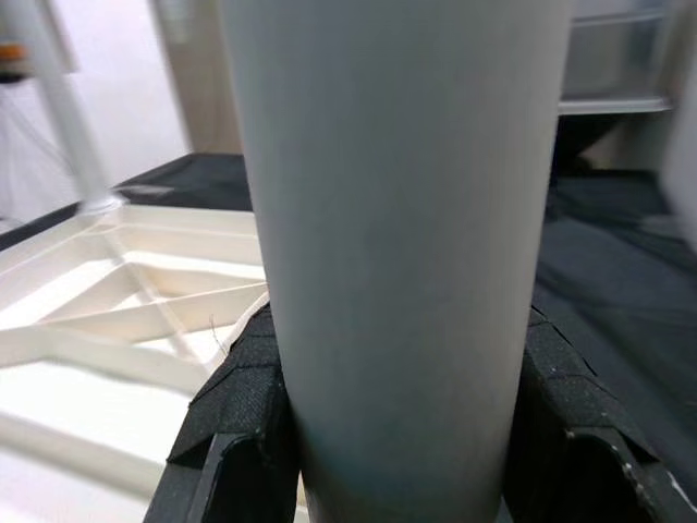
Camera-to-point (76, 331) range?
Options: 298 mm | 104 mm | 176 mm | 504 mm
298 mm
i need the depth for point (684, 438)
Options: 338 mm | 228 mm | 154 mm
228 mm
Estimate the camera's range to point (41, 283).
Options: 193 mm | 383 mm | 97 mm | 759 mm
383 mm
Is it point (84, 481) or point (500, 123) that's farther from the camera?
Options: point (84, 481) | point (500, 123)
point (84, 481)
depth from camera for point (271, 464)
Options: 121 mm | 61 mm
61 mm
